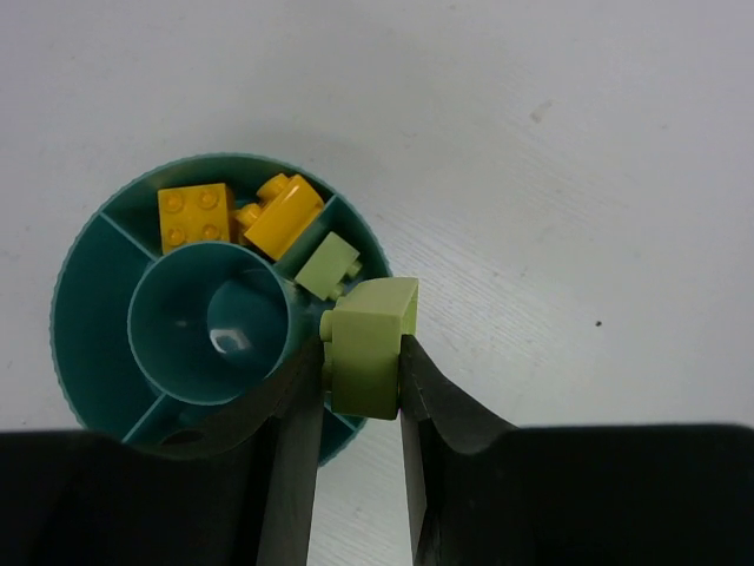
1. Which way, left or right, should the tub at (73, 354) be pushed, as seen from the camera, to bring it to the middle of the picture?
Right.
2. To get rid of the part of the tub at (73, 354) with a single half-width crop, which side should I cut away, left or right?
Left.
